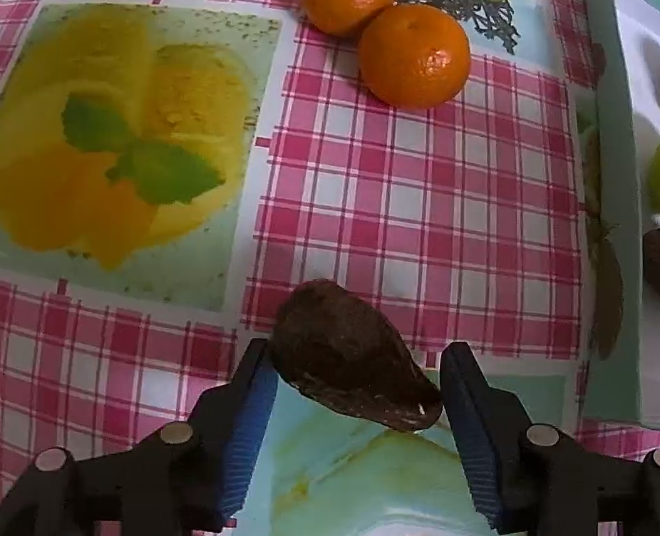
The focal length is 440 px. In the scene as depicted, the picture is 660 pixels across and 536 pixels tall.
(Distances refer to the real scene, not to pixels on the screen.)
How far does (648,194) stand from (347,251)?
0.463 ft

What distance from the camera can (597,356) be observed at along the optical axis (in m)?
0.136

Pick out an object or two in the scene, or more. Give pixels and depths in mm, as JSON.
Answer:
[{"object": "dark avocado", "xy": [351, 365], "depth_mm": 100}, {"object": "counter", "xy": [405, 197], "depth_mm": 145}]

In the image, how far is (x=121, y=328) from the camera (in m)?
0.124

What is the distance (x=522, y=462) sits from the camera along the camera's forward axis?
2.77 inches

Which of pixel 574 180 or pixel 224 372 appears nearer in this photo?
pixel 224 372

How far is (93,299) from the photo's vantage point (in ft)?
0.408

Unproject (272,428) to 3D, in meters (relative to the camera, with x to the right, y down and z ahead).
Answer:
(-0.017, 0.048, 0.124)

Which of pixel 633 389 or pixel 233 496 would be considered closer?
pixel 233 496

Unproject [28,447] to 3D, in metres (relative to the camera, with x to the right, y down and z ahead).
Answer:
(-0.100, 0.061, 0.111)

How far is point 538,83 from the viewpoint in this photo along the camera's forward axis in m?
0.163

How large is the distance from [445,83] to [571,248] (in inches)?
3.18

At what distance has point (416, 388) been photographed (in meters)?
0.105

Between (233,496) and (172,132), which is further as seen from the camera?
(172,132)

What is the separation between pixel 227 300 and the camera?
0.130m

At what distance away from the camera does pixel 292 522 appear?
11.9cm

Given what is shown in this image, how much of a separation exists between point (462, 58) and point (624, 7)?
158mm
